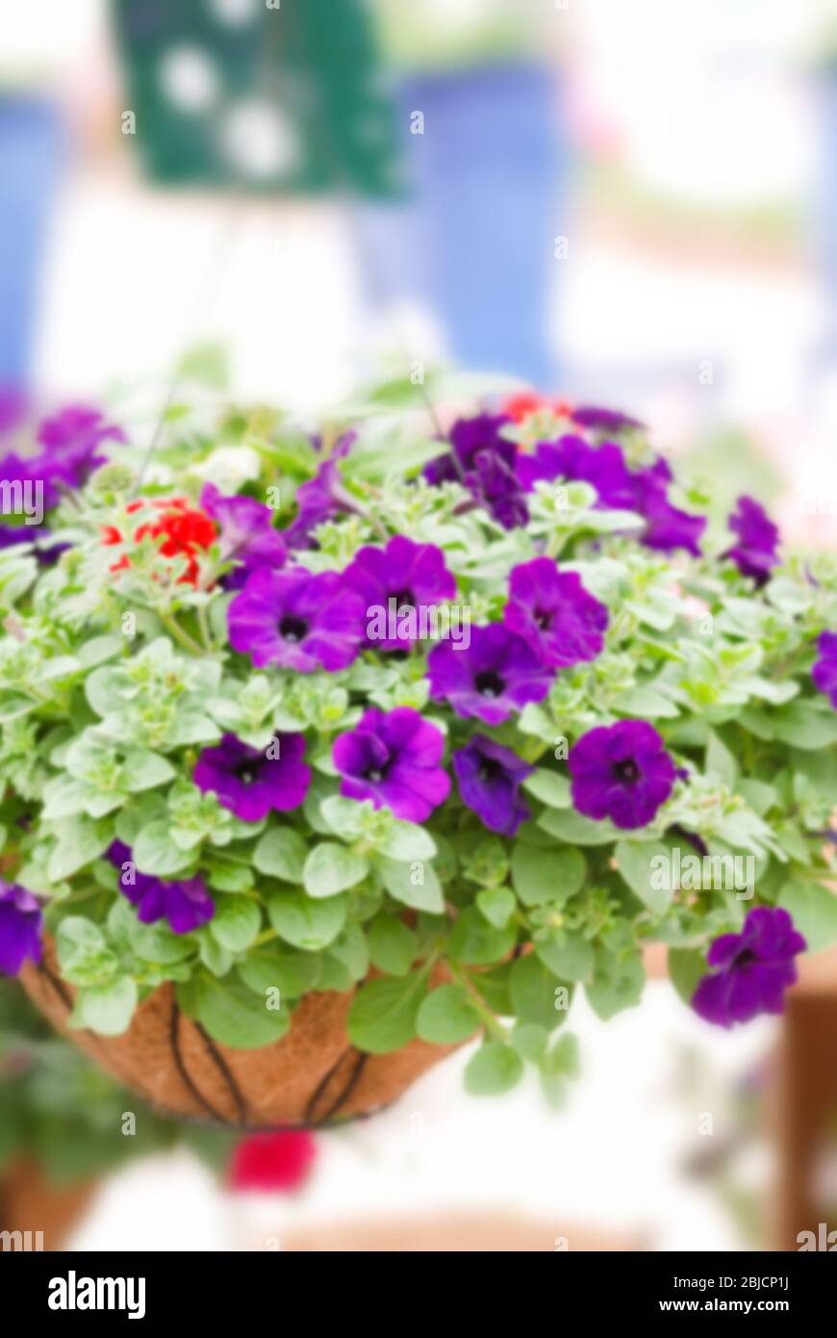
Question: Estimate how far from the lens the red geranium flower at (171, 530) is.
Answer: ~1.117 meters

Question: What is the depth value of the point at (39, 638)?
Answer: ~1.121 meters

Question: Let me know the depth of the coconut fiber basket liner.
Answer: ~1.166 meters

Question: Please determine how far apart the red geranium flower at (171, 530) and the coconut fiber basket liner at (240, 1076) are.
Answer: ~0.279 meters

Question: What is the true 3D distance from the point at (797, 638) to the point at (165, 1055)?
Answer: ~0.385 meters

Question: Compute the depth of the point at (165, 1055) in camera coordinates.
Answer: ~1.165 meters

